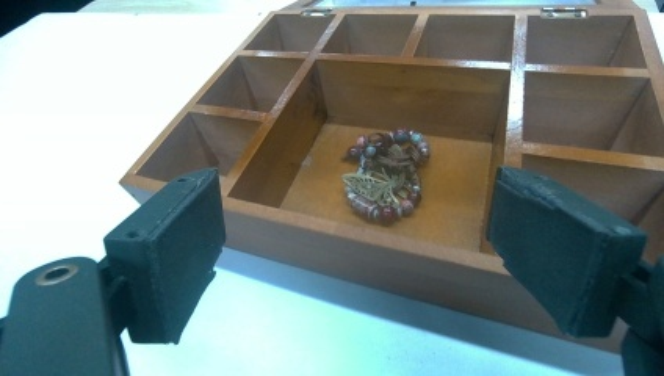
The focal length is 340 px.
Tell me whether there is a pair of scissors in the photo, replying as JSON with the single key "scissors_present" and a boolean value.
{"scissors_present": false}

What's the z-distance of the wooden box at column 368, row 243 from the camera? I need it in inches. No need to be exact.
5 inches

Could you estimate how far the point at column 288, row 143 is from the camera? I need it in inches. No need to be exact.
8 inches

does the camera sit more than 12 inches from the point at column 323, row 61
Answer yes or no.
no

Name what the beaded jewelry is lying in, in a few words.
in the wooden box's central compartment

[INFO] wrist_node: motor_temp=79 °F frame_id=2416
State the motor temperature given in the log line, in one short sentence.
The motor temperature is 79 °F.

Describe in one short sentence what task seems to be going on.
The gripper seems to be picking up or placing a beaded bracelet in a compartmented wooden box.

